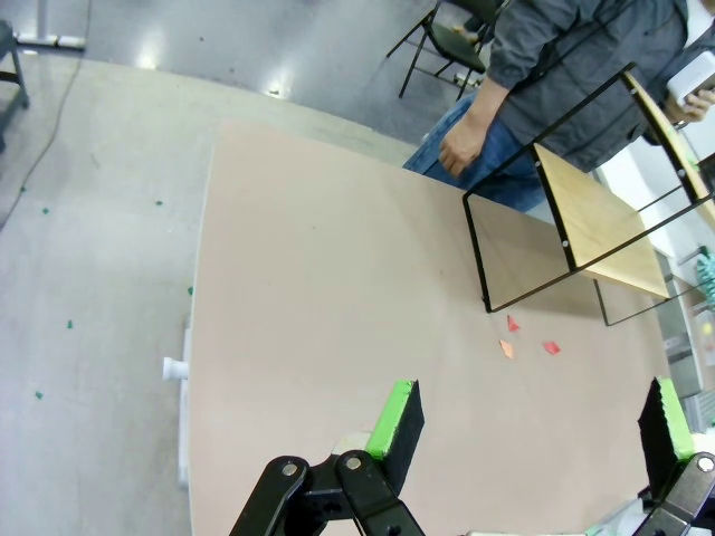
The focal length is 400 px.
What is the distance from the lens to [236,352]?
16.75 inches

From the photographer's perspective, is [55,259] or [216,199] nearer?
[216,199]

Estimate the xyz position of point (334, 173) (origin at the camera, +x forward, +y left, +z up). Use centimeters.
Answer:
(61.2, 4.9, 18.1)

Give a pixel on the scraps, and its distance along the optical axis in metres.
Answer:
(551, 347), 0.721 metres

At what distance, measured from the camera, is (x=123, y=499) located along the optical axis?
80.6 centimetres

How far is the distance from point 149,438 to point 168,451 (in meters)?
0.062

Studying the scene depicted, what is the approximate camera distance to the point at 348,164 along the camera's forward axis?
63.4 centimetres

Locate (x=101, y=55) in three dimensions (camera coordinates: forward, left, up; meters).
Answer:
(1.224, 1.106, 0.978)

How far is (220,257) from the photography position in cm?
45.2

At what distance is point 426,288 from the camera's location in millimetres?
615

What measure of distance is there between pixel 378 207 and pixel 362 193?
3.3 centimetres

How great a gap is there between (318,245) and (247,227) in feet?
0.333

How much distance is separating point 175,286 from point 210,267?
777 mm

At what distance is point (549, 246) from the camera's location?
2.864 feet

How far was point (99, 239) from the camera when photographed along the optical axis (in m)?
1.027

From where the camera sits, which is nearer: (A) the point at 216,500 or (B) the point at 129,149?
(A) the point at 216,500

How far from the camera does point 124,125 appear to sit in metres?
1.195

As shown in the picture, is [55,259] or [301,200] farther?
[55,259]
